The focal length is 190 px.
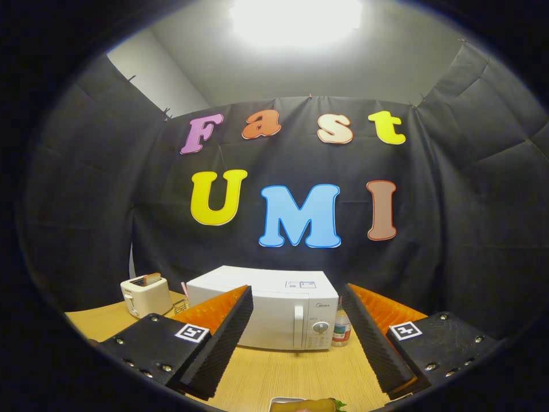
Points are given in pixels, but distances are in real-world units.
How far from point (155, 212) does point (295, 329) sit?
3.185 feet

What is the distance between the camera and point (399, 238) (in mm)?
669

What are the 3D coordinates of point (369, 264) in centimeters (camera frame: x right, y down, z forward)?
(39.5, 28.1, 68.0)

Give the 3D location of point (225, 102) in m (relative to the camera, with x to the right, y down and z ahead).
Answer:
(-0.858, -1.919, 2.551)

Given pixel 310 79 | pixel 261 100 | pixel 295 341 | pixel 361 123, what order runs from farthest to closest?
pixel 310 79, pixel 261 100, pixel 361 123, pixel 295 341

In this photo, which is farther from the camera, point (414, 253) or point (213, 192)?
point (213, 192)

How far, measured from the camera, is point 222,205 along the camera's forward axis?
2.862ft

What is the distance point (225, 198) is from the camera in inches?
34.73

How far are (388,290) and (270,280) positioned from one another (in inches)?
21.58

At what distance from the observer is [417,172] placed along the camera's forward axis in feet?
2.291

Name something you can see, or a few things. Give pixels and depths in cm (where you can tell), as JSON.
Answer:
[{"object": "small bottle", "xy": [341, 328], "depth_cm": 37.2}, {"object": "plate", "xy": [281, 399]}, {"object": "wooden table", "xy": [295, 371]}, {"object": "white microwave", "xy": [277, 312], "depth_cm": 37.0}, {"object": "vertical handle", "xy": [298, 326], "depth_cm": 35.7}, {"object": "cream toaster", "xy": [144, 296]}]

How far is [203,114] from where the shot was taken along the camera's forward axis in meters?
1.138

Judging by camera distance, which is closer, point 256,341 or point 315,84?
point 256,341

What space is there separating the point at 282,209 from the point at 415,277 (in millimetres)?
696

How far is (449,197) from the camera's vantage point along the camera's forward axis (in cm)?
54.2

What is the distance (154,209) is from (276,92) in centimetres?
235.9

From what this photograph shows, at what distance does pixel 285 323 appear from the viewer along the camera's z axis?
36.4cm

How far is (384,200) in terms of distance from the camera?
723 mm
